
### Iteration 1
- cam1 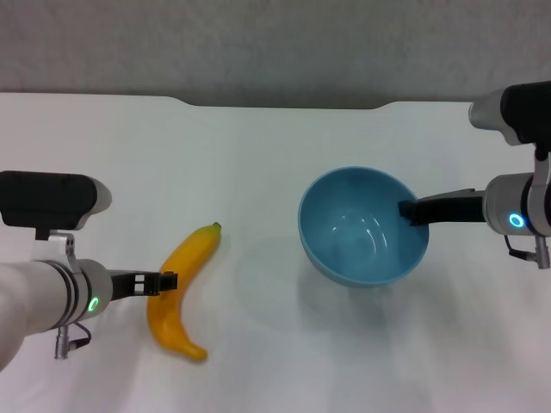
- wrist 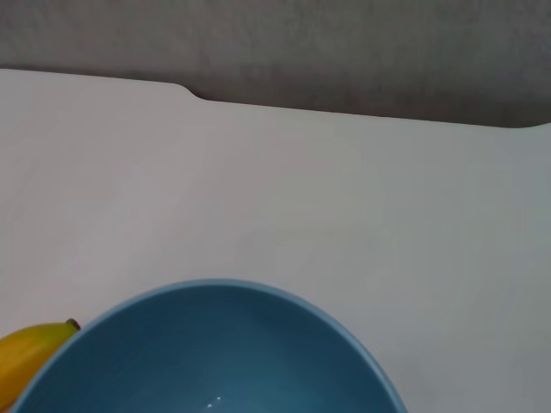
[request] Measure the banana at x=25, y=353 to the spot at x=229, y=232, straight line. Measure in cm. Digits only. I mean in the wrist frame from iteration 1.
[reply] 17.2

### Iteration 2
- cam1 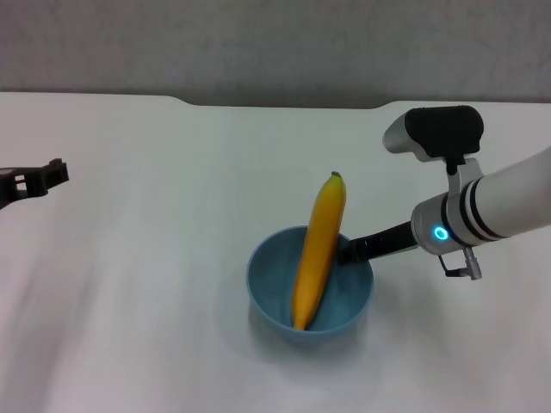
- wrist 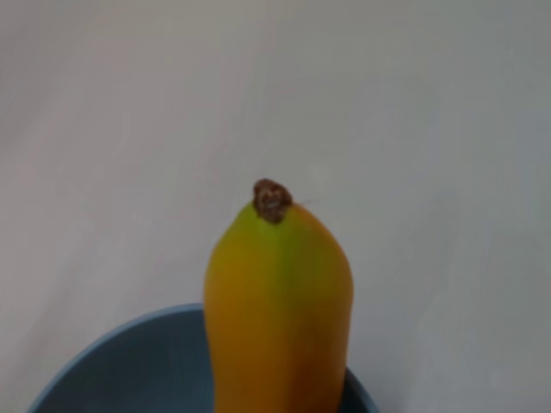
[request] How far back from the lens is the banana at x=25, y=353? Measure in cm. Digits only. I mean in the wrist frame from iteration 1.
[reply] 34.8
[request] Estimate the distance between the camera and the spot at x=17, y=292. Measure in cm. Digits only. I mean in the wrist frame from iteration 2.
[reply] 33.3
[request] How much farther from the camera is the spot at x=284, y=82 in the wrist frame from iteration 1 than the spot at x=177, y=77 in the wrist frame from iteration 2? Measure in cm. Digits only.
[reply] 17.2
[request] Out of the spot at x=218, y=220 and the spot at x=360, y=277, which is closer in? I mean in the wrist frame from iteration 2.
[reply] spot at x=360, y=277
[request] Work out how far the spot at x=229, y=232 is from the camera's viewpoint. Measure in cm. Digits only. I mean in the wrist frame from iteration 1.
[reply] 44.0
